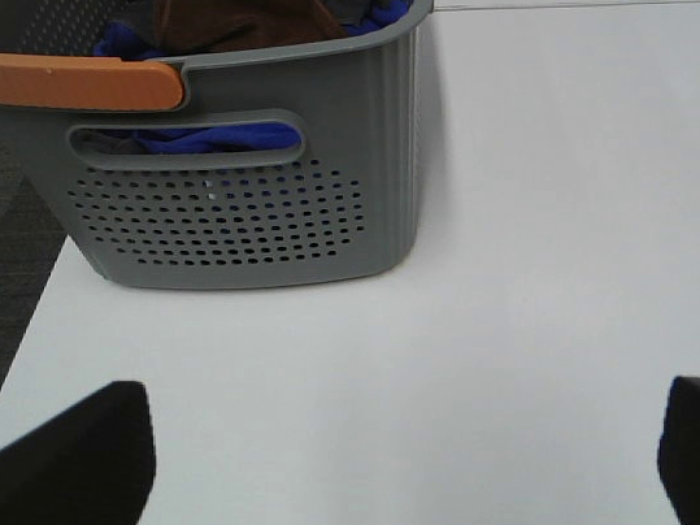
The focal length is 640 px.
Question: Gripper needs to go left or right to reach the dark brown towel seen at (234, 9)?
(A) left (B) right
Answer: (A)

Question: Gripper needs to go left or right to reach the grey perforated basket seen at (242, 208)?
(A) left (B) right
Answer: (A)

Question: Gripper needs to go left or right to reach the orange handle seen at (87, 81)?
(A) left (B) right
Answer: (A)

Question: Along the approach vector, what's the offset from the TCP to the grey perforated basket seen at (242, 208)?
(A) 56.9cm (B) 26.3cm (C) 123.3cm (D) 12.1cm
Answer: (B)

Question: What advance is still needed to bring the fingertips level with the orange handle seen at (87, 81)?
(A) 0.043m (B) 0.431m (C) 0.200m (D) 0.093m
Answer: (C)

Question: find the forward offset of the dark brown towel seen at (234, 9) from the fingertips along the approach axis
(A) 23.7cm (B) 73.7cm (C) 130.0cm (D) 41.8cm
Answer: (D)

